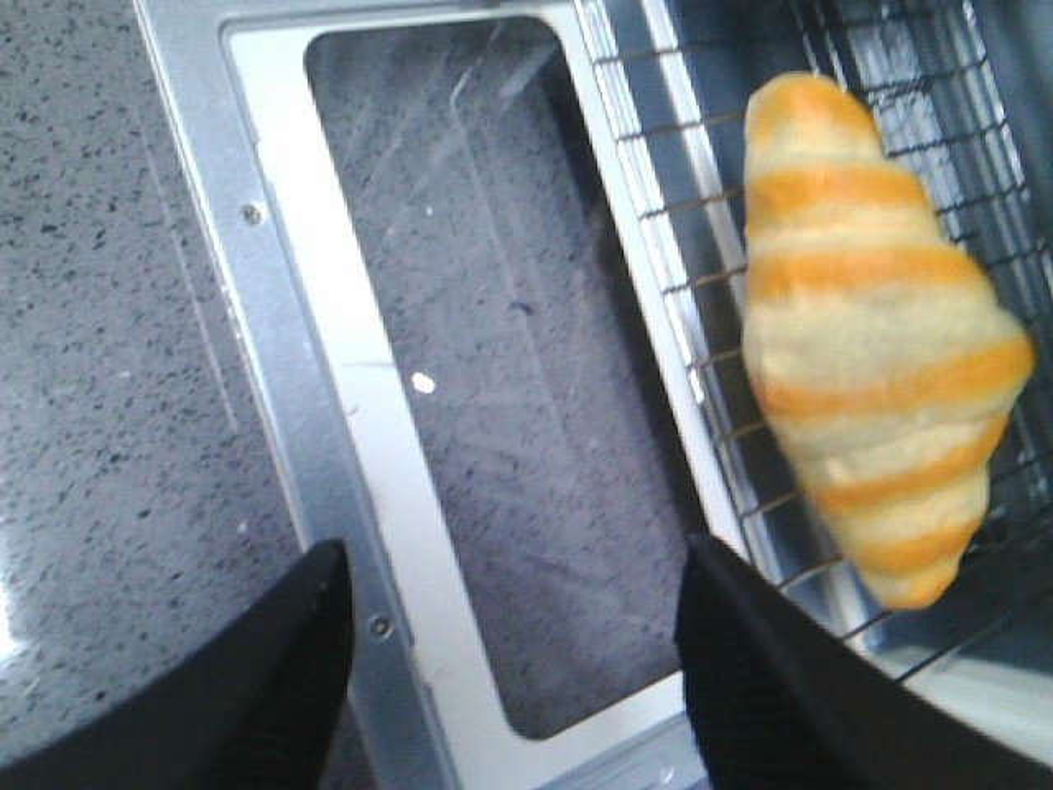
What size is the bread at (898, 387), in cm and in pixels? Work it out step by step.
Physical size ≈ 12.6 cm
Endpoints: (747, 155), (983, 518)
Apparent size = √((983 - 747)² + (518 - 155)²) = 433 px
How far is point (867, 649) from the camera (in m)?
0.287
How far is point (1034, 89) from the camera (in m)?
0.385
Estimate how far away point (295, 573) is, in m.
0.104
